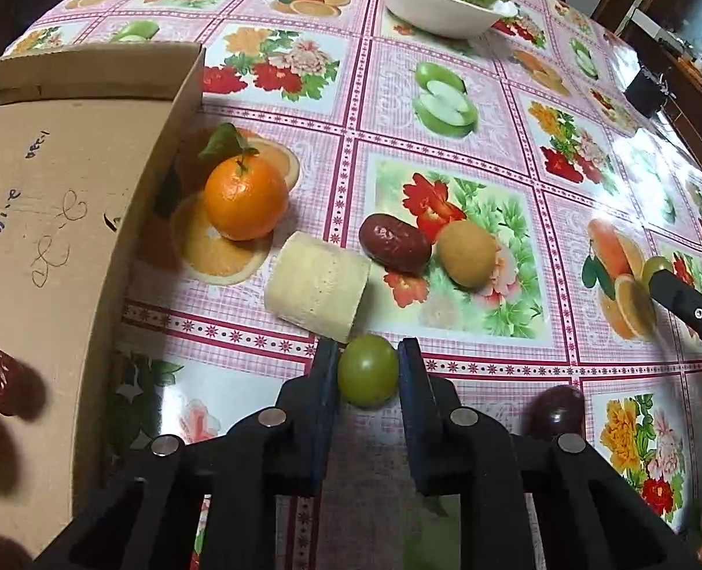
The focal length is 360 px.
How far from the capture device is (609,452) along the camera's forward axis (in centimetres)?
13.0

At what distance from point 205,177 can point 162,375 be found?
0.091 m

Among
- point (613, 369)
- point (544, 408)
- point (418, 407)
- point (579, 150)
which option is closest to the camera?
point (418, 407)

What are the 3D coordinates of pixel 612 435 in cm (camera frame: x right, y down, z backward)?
(13.1, 8.1, -13.5)

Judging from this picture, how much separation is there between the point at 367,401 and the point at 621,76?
604 mm

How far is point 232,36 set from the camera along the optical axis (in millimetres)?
206

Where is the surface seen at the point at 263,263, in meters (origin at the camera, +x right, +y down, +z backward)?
(-0.035, -0.008, -0.141)

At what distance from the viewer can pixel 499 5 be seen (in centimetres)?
24.7

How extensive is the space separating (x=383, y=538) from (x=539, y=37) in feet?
1.703

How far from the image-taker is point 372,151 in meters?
0.181

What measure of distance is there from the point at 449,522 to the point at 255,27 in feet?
1.064

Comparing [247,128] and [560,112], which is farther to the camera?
[560,112]

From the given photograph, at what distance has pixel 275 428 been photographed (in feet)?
0.254

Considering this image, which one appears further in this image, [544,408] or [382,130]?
[382,130]

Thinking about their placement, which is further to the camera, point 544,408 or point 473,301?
point 473,301

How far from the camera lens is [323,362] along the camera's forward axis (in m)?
0.109

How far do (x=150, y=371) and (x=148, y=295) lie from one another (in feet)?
0.099

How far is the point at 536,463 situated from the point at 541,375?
8.9cm

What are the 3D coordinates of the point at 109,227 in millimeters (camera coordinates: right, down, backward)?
(-104, -22, -126)

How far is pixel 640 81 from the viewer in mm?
314

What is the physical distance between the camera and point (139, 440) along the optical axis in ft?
0.332

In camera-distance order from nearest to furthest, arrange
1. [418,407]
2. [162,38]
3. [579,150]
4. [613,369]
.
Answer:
[418,407], [613,369], [162,38], [579,150]

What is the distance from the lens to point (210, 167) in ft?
0.474
